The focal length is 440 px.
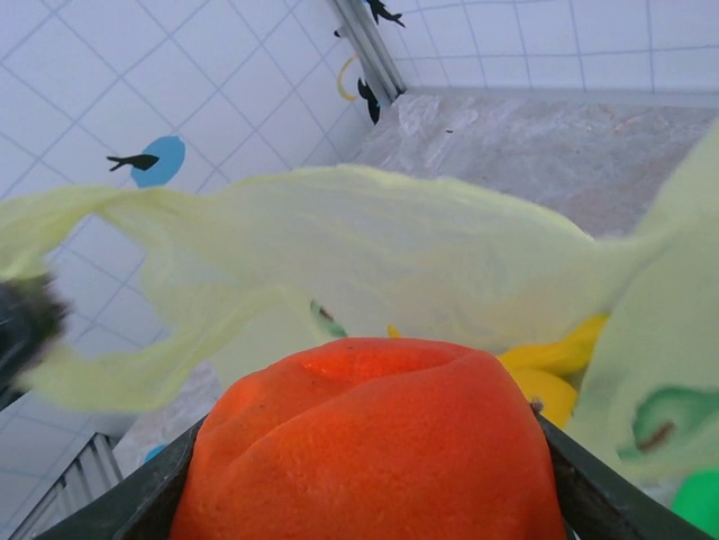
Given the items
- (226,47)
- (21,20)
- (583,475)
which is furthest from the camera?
(226,47)

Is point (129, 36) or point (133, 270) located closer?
point (129, 36)

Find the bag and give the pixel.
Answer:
(371, 242)

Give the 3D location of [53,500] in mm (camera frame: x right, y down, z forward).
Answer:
(-433, 320, 606)

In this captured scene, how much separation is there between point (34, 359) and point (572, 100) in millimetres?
593

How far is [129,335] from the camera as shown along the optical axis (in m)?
0.627

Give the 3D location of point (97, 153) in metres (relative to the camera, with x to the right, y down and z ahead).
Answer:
(-0.327, -0.144, 0.535)

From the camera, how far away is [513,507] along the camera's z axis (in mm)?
65

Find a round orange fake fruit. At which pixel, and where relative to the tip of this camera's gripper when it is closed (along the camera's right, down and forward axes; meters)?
(376,433), offset (0.000, -0.009, -0.026)

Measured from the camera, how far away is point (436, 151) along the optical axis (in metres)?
0.612

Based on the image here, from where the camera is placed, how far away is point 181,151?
23.59 inches

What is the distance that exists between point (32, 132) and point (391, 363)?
0.577m

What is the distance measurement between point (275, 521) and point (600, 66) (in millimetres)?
615

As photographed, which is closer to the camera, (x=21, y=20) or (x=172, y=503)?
(x=172, y=503)

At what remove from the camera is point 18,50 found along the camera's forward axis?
0.461 m

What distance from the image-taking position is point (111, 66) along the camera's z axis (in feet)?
1.699

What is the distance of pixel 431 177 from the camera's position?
0.588 m

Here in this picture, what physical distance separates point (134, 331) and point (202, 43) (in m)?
0.408

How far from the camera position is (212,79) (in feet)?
1.962
